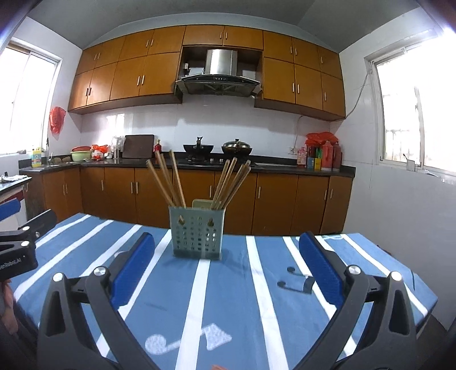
**Question:** What's the minimum gripper opening that fits around the grey-green perforated plastic utensil holder in centimeters? No need to be exact.
**Answer:** 12 centimetres

